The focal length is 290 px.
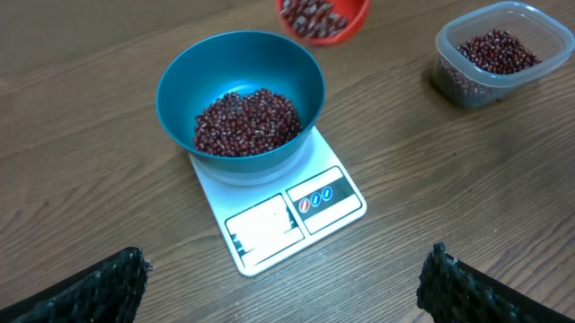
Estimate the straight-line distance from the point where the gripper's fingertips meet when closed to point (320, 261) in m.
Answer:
0.224

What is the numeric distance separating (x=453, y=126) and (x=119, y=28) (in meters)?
0.557

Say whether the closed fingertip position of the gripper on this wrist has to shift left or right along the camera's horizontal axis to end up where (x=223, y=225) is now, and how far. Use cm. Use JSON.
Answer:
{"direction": "left", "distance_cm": 6.7}

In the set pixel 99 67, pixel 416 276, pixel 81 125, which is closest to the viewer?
pixel 416 276

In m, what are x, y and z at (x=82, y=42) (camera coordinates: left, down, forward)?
(0.346, -0.200, 0.483)

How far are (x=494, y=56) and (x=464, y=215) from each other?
0.238m

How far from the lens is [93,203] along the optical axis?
342mm

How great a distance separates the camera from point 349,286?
11.53 inches

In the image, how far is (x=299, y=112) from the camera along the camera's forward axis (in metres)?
0.346

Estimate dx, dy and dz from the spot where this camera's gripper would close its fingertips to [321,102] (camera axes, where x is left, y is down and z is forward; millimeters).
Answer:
(-32, -91, 184)

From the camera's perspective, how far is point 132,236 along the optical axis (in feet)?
1.055

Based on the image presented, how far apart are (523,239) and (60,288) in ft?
1.307

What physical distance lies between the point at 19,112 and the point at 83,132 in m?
0.111

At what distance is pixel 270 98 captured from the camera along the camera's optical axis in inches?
14.10

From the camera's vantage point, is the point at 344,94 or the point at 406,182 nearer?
the point at 406,182

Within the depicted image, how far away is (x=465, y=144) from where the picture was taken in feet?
1.228

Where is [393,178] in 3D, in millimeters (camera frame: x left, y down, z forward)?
(-126, 19, 352)

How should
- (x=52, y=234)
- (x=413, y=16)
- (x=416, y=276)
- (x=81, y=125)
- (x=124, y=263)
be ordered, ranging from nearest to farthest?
(x=124, y=263)
(x=416, y=276)
(x=52, y=234)
(x=81, y=125)
(x=413, y=16)

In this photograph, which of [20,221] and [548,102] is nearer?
[20,221]

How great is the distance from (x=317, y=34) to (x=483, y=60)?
32.8 centimetres

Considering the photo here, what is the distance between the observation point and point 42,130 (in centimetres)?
39.7

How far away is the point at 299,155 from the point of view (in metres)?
0.331

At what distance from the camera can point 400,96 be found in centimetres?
41.6

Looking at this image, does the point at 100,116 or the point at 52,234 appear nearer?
the point at 52,234

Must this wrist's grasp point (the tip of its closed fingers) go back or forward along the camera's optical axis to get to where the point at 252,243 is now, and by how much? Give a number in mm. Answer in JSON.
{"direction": "forward", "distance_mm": 203}

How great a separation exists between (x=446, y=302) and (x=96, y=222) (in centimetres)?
36.3

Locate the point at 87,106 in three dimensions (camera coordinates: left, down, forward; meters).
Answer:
(0.290, -0.081, 0.417)
